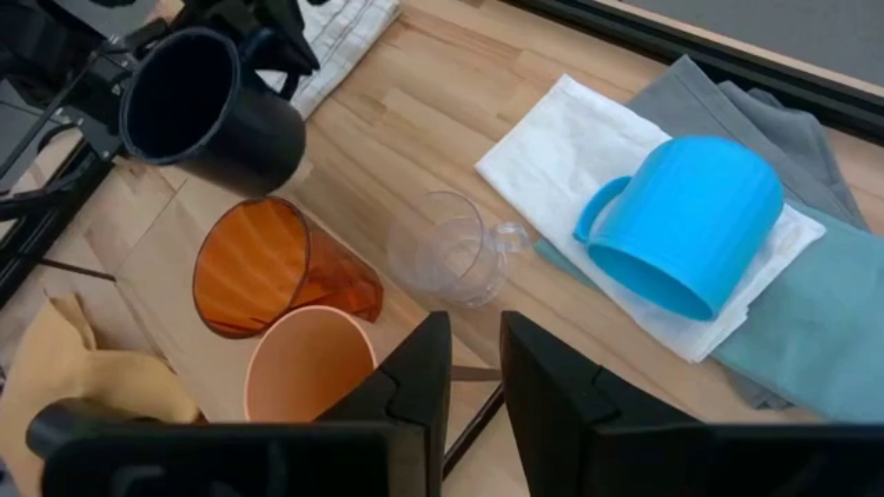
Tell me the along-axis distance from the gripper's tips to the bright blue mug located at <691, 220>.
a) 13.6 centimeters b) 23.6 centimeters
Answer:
a
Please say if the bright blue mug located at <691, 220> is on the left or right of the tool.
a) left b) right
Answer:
b
